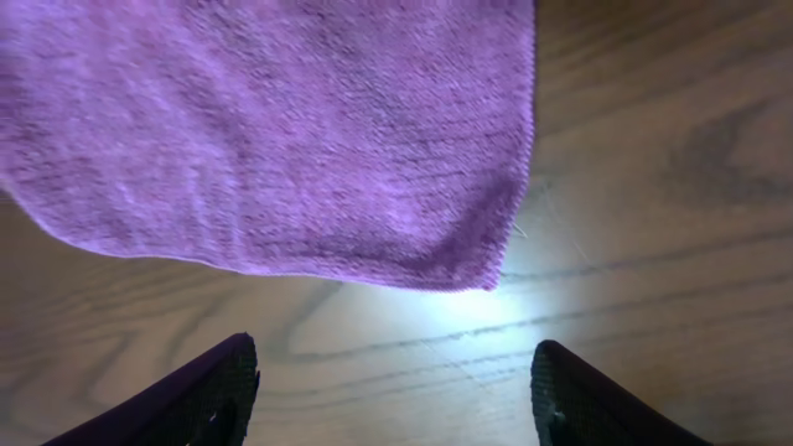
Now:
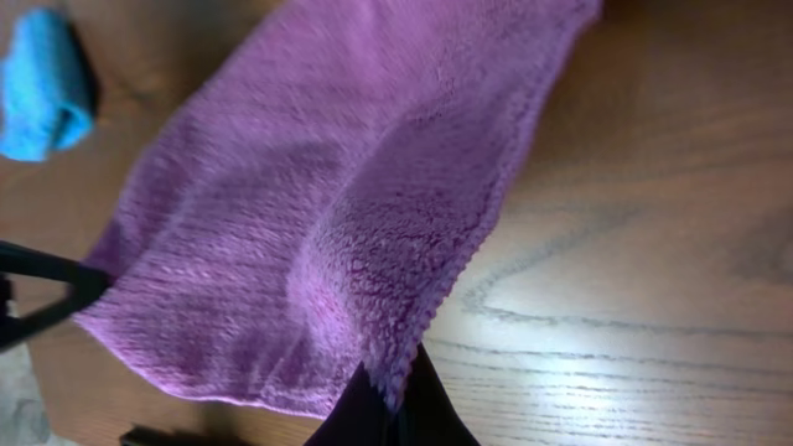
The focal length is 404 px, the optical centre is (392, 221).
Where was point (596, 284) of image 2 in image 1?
[373, 315]
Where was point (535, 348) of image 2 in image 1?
[346, 381]
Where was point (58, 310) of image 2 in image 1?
moved
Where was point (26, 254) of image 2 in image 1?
moved
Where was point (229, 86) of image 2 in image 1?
out of view
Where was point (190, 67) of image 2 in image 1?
out of view
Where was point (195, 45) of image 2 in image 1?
out of view
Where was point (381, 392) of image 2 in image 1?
on the gripper
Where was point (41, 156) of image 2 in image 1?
out of view
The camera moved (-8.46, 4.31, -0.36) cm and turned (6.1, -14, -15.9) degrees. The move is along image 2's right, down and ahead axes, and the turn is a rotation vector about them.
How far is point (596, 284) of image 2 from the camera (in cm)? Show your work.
Same point in image 1: (373, 315)
Lens distortion: small
Without the rotation = (373, 315) rotated by (-6.1, 14, 15.9) degrees = (440, 367)
Parallax in x = 440 − 596 = -156 px
Pixels from centre = 440 − 392 = 48 px
Depth = (focal length × move right − pixels from centre × move ahead) / parallax = (404 × (-8.46) − 48 × (-0.36)) / (-156) = (-3417.84 − (-17.28)) / (-156) = -3400.56 / (-156) = 21.8 cm
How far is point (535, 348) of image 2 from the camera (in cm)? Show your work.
Same point in image 1: (346, 381)
Lens distortion: small
Without the rotation = (346, 381) rotated by (-6.1, 14, 15.9) degrees = (394, 425)
Parallax in x = 394 − 535 = -141 px
Pixels from centre = 394 − 392 = 2 px
Depth = (focal length × move right − pixels from centre × move ahead) / parallax = (404 × (-8.46) − 2 × (-0.36)) / (-141) = (-3417.84 − (-0.72)) / (-141) = -3417.12 / (-141) = 24.2 cm
